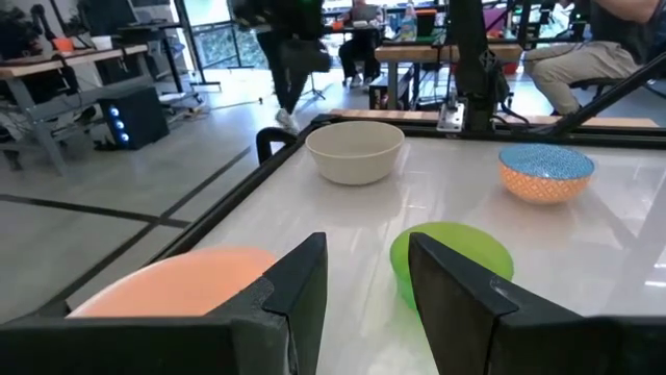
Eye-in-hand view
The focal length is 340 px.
How far is the green bowl at (470, 241) from the end effector fingertips?

29.7 centimetres, roughly.

